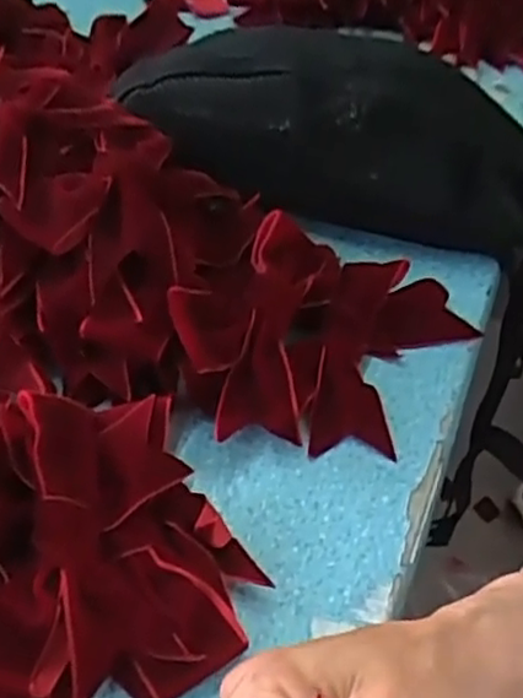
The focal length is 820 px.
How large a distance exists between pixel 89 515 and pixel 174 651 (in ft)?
0.20

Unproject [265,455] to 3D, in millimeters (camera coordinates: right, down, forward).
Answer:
(2, 50, 382)

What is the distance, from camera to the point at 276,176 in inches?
19.25

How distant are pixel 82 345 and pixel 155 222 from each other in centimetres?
6.8

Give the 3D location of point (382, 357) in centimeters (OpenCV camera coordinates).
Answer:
(6.3, 0.5, 42.9)

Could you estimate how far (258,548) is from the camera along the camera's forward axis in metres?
0.35

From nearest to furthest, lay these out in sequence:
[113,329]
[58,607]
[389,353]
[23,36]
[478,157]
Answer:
[58,607] < [113,329] < [389,353] < [478,157] < [23,36]

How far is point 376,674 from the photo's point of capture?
0.729 ft

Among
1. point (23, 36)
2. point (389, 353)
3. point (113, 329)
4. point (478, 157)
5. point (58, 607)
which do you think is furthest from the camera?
point (23, 36)

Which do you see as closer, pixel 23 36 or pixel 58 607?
pixel 58 607

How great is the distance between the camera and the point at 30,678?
0.28 m

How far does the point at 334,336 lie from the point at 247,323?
5.9 centimetres

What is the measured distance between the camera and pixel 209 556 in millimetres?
326

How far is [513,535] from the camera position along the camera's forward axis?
3.867 feet

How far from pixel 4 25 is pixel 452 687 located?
1.988ft

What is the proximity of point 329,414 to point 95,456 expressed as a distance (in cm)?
11.3

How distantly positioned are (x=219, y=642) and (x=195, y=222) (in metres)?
0.22

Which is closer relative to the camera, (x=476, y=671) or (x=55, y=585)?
(x=476, y=671)

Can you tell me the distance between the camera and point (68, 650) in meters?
0.29

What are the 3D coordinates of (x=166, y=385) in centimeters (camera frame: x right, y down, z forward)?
(-4.5, 1.8, 39.1)

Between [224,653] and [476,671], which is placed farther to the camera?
[224,653]

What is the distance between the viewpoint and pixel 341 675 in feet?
0.73

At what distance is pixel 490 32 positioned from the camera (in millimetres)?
665
